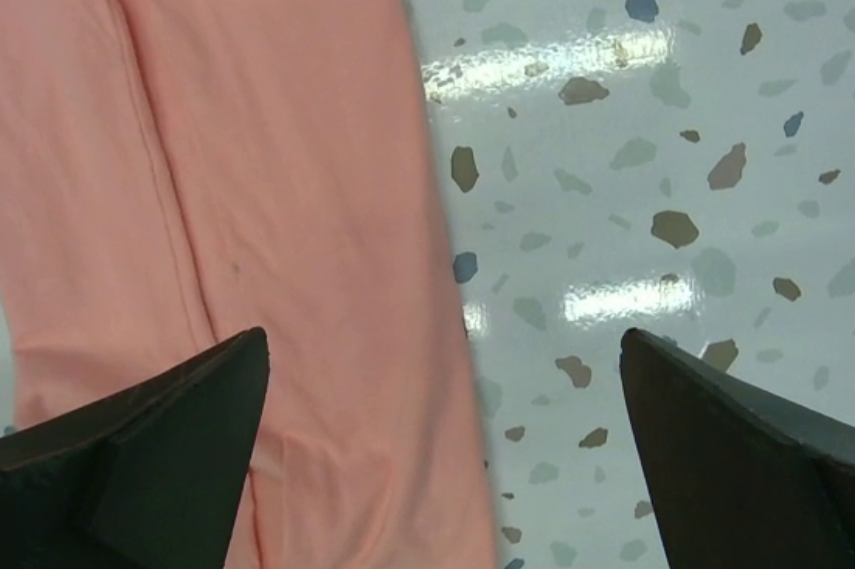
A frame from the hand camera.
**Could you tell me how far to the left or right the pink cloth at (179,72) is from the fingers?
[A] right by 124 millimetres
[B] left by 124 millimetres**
[B]

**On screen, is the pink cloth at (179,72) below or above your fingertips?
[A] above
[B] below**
[A]

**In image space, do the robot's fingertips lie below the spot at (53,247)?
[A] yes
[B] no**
[A]

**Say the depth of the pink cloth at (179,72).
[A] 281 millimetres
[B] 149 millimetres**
[A]

